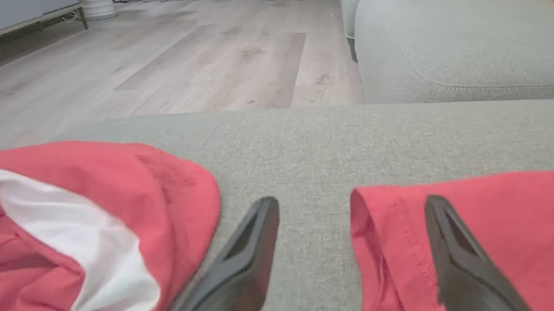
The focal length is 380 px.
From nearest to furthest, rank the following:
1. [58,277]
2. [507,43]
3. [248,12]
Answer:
[58,277] < [507,43] < [248,12]

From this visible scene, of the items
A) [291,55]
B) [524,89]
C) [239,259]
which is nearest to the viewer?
[239,259]

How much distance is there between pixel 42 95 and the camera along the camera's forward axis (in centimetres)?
164.7

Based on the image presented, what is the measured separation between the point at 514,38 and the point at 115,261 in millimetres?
678

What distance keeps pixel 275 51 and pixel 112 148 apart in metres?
1.807

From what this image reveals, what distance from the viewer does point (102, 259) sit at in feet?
0.581

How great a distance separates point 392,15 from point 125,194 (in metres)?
0.862

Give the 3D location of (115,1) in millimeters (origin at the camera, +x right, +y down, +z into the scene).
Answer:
(-1395, -1360, 3676)

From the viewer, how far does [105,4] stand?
119.20 inches

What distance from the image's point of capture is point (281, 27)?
2.437m

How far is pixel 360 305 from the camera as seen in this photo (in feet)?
0.544

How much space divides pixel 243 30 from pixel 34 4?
3.628 ft

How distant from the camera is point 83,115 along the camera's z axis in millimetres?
1432

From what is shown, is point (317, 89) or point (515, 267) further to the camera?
point (317, 89)

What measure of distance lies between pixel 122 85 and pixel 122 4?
7.683 feet

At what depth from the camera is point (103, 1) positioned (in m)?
3.010

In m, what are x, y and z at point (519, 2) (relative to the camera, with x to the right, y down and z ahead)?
(0.604, -0.391, 0.864)

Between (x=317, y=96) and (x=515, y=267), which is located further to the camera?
(x=317, y=96)

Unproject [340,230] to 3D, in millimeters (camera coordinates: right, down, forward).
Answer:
(36, 43, 209)

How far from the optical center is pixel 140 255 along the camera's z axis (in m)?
0.180

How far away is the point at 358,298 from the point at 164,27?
8.988ft

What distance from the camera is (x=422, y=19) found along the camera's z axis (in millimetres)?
775
